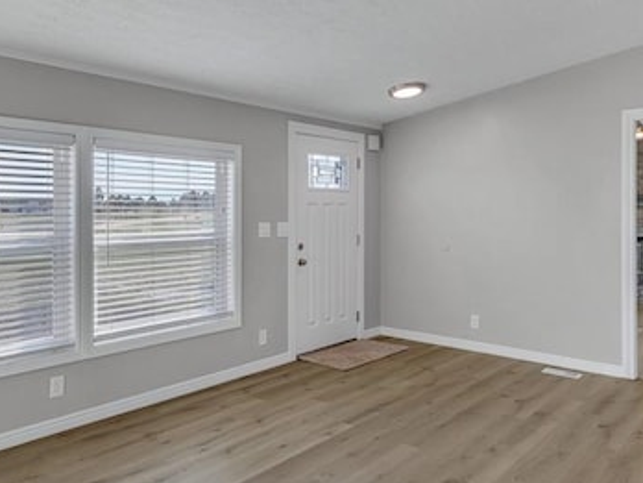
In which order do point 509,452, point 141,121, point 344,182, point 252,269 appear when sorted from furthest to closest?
point 344,182 > point 252,269 > point 141,121 > point 509,452

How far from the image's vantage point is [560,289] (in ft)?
15.7

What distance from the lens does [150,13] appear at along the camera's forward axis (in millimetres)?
2888

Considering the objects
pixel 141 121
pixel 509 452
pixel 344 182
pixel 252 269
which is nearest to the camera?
pixel 509 452

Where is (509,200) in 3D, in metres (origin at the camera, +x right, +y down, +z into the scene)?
(1.78, -0.39, 5.08)

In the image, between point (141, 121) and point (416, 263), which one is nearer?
point (141, 121)

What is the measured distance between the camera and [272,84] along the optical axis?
4214mm

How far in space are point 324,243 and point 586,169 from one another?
2.47 meters

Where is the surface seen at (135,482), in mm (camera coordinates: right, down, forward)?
(-953, 1231, 2884)

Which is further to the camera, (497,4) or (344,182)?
(344,182)

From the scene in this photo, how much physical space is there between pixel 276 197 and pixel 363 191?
126 cm

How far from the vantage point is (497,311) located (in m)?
5.20

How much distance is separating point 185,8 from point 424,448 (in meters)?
2.82

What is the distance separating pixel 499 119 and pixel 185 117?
9.60 feet

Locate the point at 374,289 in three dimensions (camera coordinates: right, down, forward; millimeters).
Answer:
(589, 519, 6019)

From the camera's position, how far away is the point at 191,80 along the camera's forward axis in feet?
13.0

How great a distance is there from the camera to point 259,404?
13.1 feet

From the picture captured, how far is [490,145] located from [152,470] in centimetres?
400

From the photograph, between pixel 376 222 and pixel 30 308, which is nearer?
pixel 30 308

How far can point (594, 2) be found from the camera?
11.0 ft

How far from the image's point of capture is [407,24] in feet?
11.1

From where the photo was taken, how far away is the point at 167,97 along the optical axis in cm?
402

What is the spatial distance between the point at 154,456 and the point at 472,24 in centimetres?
331
